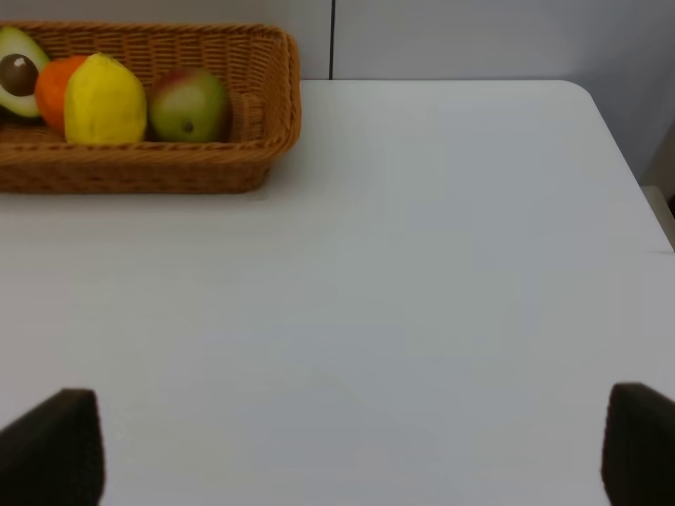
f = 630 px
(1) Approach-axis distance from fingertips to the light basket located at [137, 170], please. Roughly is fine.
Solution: Around 0.41 meters forward.
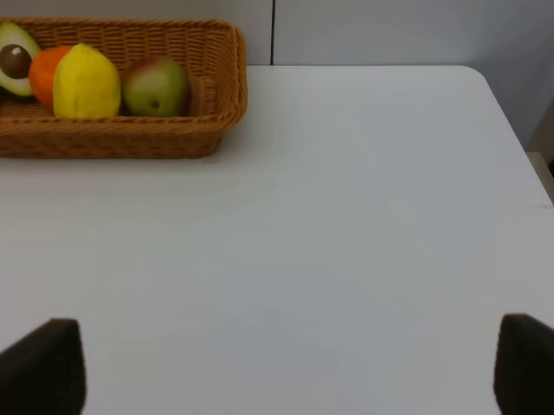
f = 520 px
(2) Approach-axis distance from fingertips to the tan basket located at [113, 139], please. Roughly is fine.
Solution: Around 0.41 meters forward.
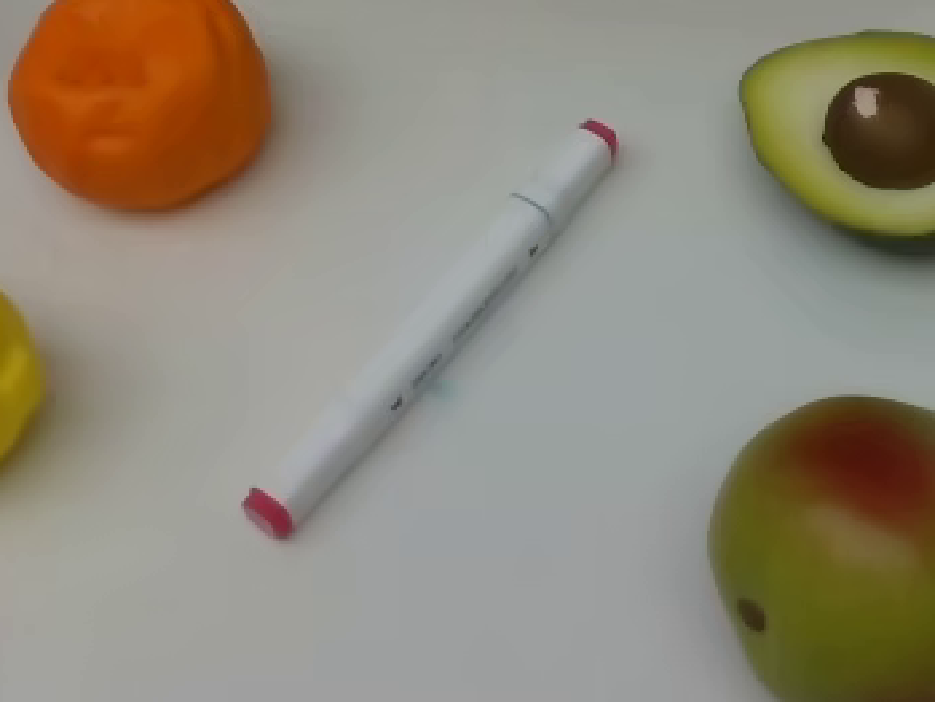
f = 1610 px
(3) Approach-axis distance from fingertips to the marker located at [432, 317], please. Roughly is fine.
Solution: Around 0.29 meters forward.
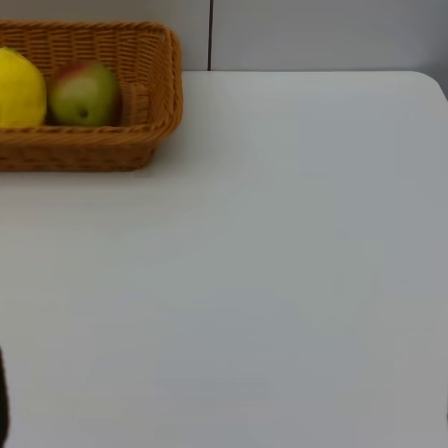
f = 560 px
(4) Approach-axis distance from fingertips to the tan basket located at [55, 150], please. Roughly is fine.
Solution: Around 0.41 meters forward.
